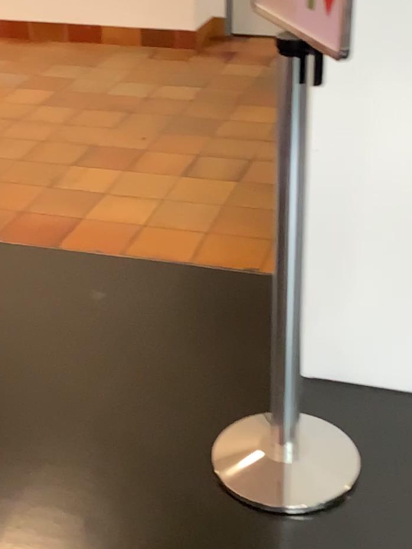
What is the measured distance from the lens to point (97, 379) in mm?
2596

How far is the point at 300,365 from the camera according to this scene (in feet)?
7.95

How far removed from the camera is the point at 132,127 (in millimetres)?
4389

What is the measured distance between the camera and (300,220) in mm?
1967

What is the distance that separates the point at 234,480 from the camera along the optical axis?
2194mm

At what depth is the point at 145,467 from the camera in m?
2.27

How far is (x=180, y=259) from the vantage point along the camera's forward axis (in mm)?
3215

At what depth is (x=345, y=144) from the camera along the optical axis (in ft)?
7.38

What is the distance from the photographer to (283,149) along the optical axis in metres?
1.88

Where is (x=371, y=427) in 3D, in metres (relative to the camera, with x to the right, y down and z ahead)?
(0.42, 0.39, 2.38)
